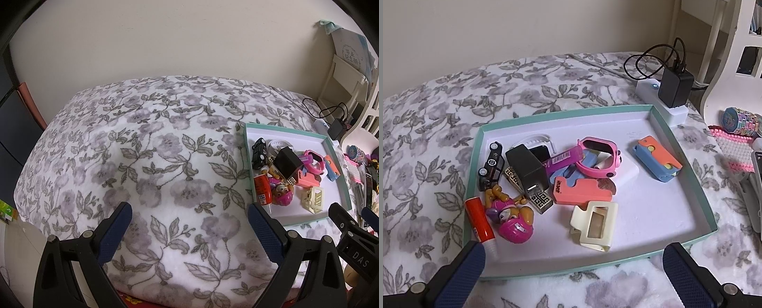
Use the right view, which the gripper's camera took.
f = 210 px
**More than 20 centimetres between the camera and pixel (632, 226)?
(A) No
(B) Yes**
(B)

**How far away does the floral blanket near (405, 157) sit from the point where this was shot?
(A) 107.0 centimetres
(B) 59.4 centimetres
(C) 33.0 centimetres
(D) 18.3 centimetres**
(C)

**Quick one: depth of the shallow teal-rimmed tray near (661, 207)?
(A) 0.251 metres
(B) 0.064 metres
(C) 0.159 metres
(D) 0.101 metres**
(A)

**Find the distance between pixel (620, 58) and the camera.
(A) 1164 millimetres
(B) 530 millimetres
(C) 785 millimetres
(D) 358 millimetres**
(B)

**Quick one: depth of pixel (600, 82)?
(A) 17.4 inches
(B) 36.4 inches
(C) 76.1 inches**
(A)

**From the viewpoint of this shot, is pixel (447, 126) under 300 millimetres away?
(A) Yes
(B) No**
(B)

